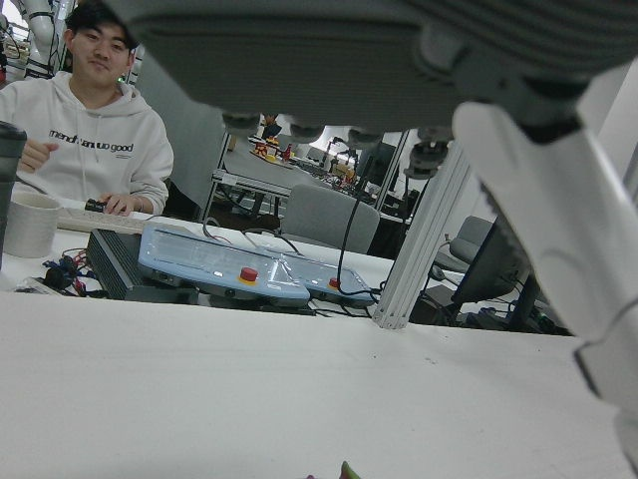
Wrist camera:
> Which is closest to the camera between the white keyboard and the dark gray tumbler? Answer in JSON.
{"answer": "dark gray tumbler"}
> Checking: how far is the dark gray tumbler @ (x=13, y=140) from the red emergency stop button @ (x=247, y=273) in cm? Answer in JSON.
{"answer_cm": 38.6}
